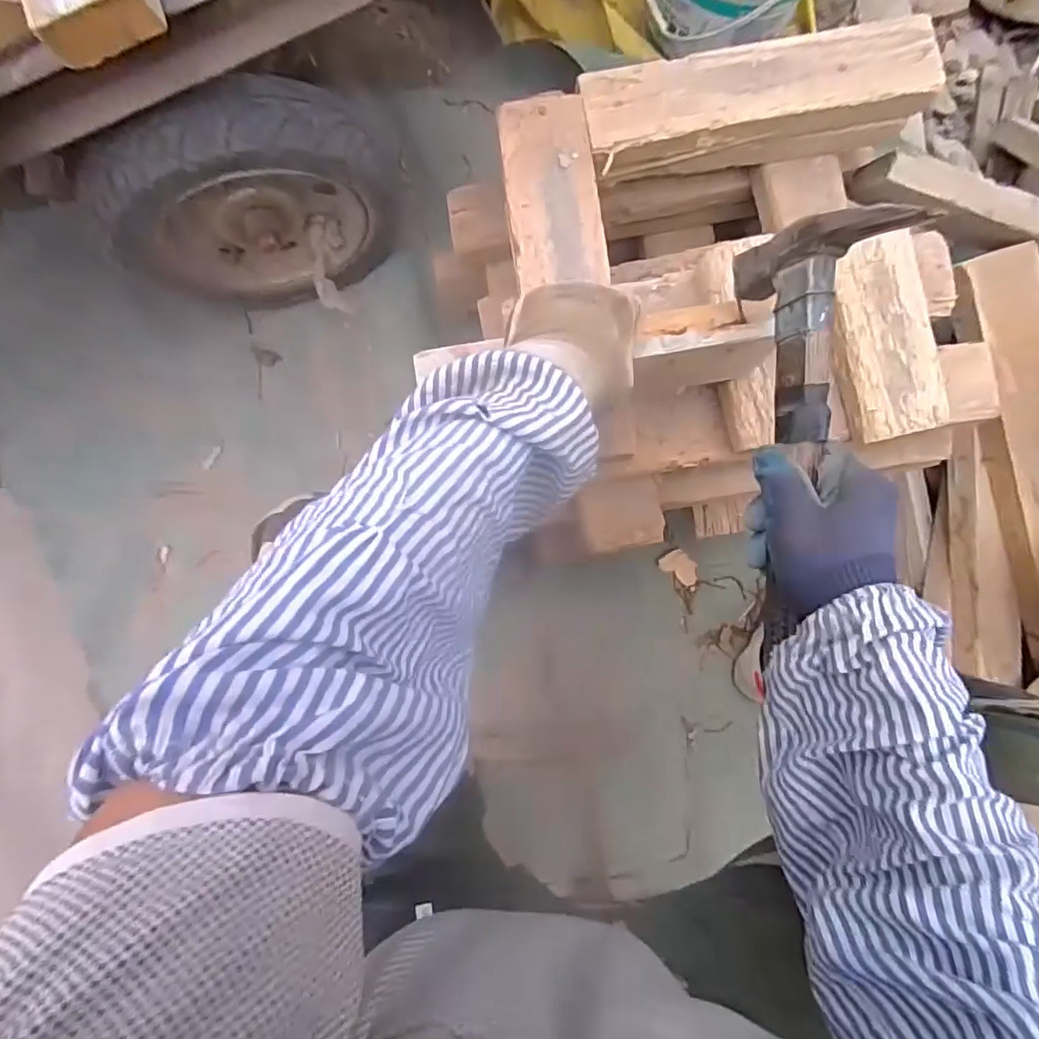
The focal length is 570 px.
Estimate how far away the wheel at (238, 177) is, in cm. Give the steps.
Edges: (76, 189), (398, 189)
True size ≈ 41.6 cm
Size in pixels = 398 - 76 = 322 px
Distance = focal length · true size / size in pixels = 570 · 41.6 / 322 = 73.6 cm
